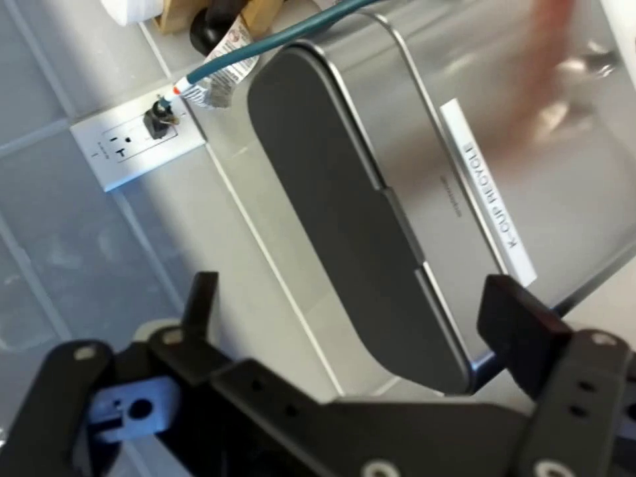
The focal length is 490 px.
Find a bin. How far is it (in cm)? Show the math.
Position in the image: (339, 218)
Opposite edges: (315, 251), (634, 91)
Apparent span = √((634 − 315)² + (251 − 91)²) = 357 px
True span ≈ 24.7 cm
Depth = focal length × true span ÷ apparent span = 490 × 24.7 ÷ 357 = 33.9 cm
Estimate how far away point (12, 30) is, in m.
0.472
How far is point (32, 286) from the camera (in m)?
0.448
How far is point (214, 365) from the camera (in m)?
0.101
